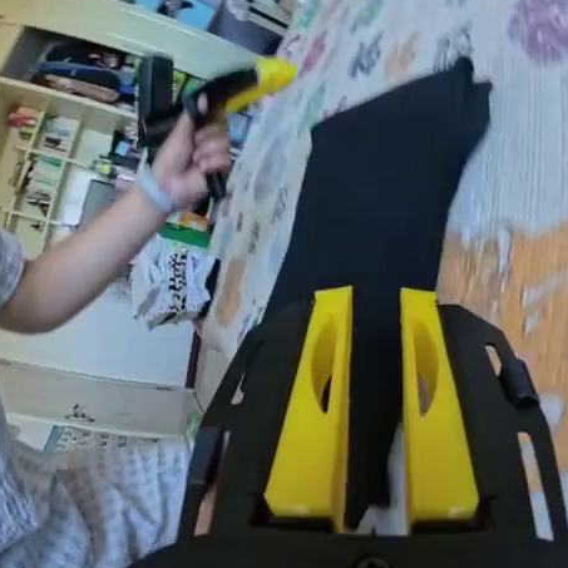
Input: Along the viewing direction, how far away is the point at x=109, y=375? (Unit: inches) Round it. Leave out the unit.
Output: 121
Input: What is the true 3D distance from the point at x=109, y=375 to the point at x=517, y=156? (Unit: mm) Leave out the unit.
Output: 3499
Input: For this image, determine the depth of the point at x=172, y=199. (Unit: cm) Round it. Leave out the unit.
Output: 40
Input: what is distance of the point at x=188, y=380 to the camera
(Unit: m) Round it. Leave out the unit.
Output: 3.25
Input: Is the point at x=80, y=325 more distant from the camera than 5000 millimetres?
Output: No
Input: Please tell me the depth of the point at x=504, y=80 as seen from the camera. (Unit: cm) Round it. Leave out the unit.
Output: 22
